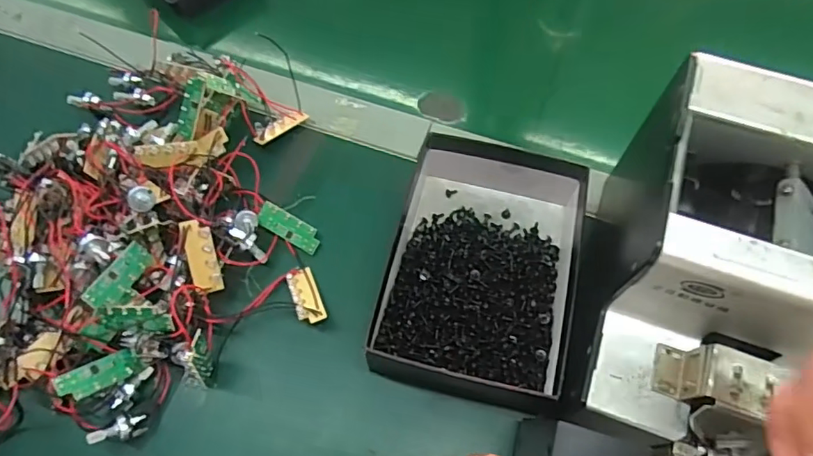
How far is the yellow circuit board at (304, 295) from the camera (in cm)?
36.2
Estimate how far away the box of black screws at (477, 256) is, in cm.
36.0
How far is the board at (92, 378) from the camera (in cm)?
31.5
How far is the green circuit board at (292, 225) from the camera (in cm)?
38.5
